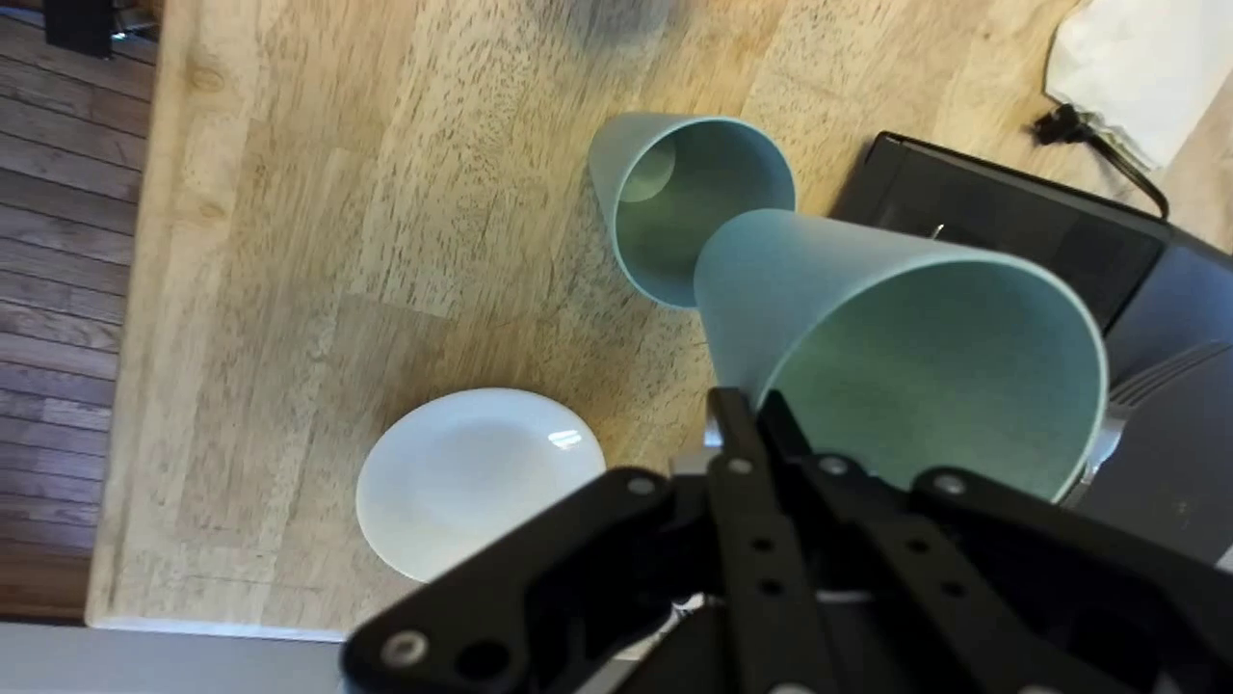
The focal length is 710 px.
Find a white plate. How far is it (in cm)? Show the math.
Location: (489, 451)
Edge pixels: (362, 532), (563, 406)
Apparent size = sqrt((563 - 362)**2 + (532 - 406)**2) = 237 px
Actual size ~ 16.2 cm
Depth = focal length * actual size / apparent size = 710 * 16.2 / 237 = 48.5 cm
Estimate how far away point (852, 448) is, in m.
0.224
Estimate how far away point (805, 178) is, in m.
0.465
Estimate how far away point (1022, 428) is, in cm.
19.0
